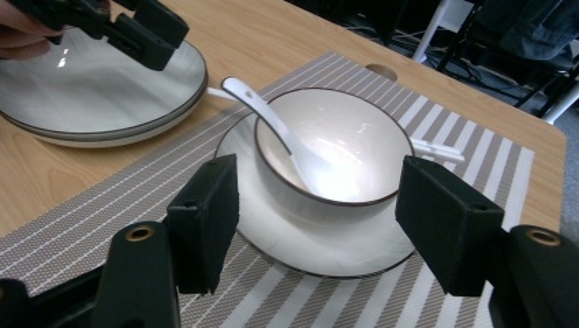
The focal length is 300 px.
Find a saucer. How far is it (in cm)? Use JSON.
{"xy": [352, 249], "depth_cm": 22.5}
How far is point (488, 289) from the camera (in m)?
0.229
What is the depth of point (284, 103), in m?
0.233
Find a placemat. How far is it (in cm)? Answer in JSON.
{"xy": [271, 297], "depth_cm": 20.1}
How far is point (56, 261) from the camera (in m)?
0.195
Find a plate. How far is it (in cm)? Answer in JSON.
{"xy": [83, 97], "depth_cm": 29.1}
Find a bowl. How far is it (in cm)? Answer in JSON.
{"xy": [339, 123], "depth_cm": 25.5}
